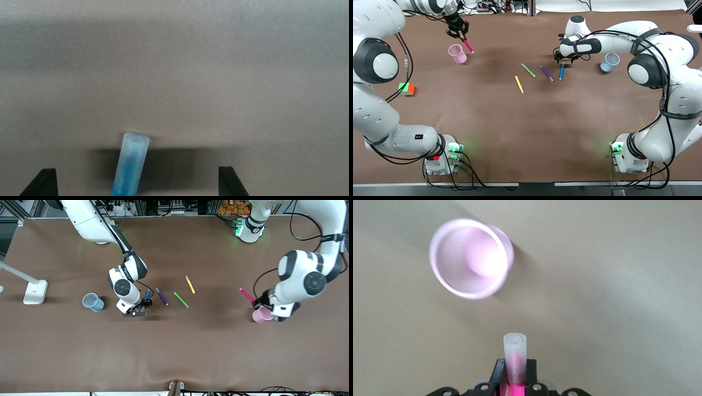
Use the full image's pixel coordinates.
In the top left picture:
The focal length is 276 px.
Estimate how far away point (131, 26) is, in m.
0.155
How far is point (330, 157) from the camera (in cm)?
16.9
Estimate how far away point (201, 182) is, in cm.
17.4
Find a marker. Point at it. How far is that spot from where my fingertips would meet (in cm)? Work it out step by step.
Where the fingertips would meet: at (138, 172), depth ≈ 16.4 cm
Marker: at (125, 184), depth ≈ 16.5 cm
Forward = object depth - fingertip depth = 16.5 - 16.4 = 0.1 cm
Right of the fingertips ≈ -0.8 cm
Down from the fingertips ≈ 0.8 cm
Total distance = √(forward² + right² + down²) = √(0.1² + (-0.8)² + 0.8²) = 1.1 cm
